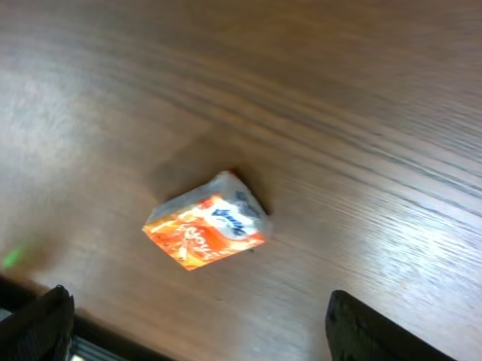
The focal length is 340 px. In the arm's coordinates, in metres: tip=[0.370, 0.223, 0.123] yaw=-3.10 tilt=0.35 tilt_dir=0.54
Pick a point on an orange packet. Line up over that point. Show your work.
Orange packet: at (211, 224)
Spot straight below the gripper: (266, 126)
Offset right in the picture: about -0.023 m
Offset up in the picture: about -0.059 m
Picture right, in the arm's axes = (cos(yaw), sin(yaw)) = (cos(-3.10), sin(-3.10)) = (-0.999, -0.042)
Picture up, in the arm's axes = (-sin(yaw), cos(yaw)) = (0.042, -0.999)
Move = offset right * picture right + offset up * picture up = -0.023 * (-0.999, -0.042) + (-0.059) * (0.042, -0.999) = (0.020, 0.060) m
Goal = tip + move = (0.370, 0.223) + (0.020, 0.060) = (0.390, 0.283) m
Distance to move = sqrt(0.020^2 + 0.060^2) = 0.063 m
Lined up before moving (within 0.02 m)? 0.063 >= 0.02, so no
